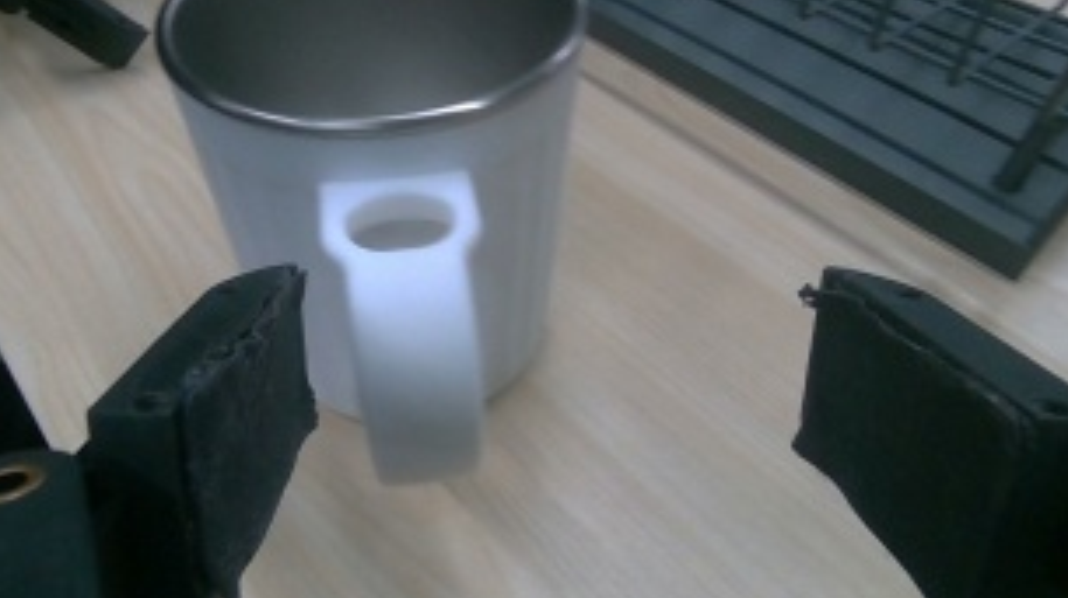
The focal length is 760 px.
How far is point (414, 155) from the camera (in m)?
0.143
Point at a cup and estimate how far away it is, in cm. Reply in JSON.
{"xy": [369, 40], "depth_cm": 19.2}
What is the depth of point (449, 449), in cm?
13.4
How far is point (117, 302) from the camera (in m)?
0.232
